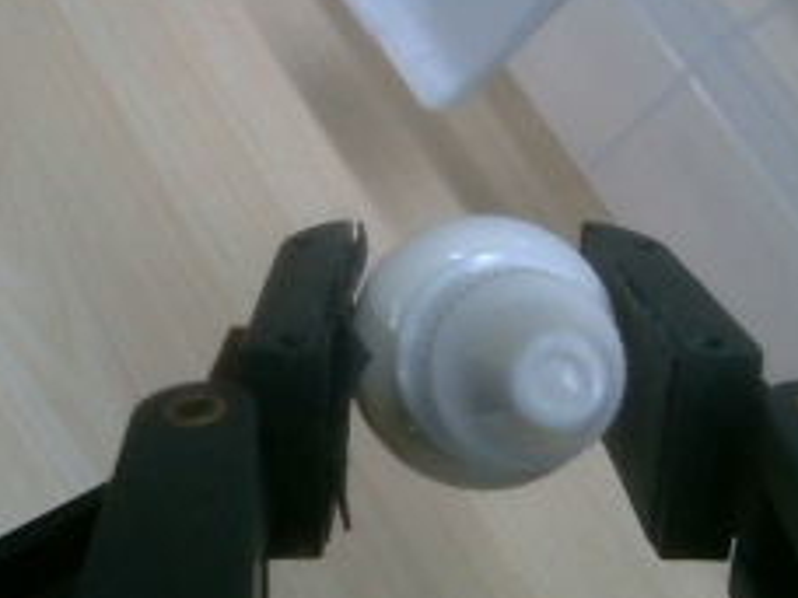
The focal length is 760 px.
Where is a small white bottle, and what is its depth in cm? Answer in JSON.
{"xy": [488, 347], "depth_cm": 7.1}
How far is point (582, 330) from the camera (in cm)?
7.1
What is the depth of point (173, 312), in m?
0.218
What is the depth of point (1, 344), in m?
0.215
